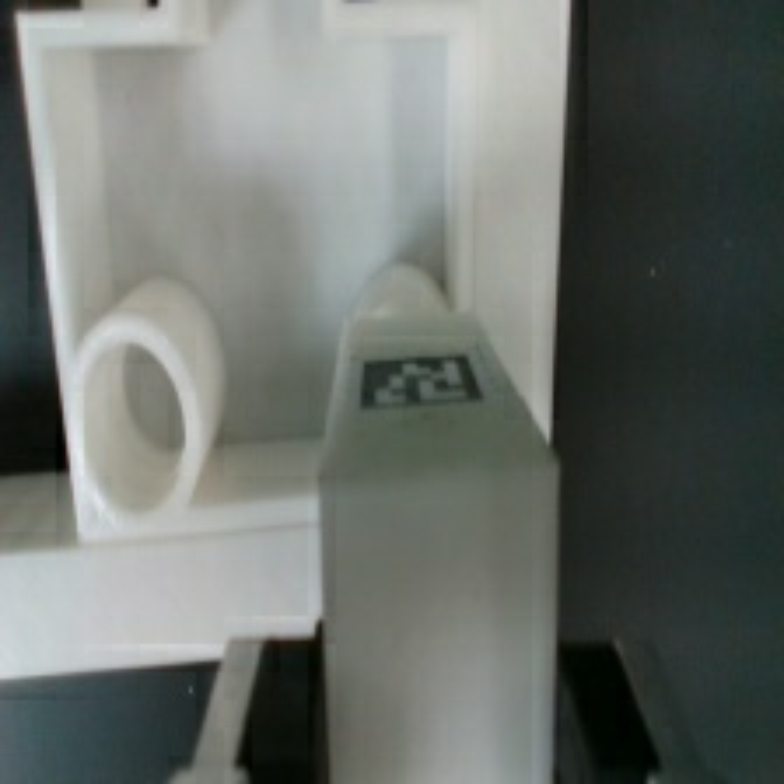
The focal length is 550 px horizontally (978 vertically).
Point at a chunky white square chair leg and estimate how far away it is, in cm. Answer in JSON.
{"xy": [439, 579], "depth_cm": 7.2}
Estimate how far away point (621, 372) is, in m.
0.177
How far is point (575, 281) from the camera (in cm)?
17.2
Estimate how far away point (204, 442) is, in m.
0.152
